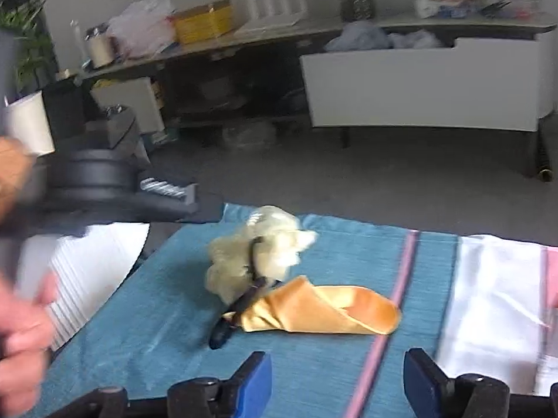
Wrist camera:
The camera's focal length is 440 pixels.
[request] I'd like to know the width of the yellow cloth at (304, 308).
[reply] Close to 0.031 m.
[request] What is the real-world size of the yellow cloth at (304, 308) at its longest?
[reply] 0.094 m.
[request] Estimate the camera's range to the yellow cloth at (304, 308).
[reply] That's 0.276 m.
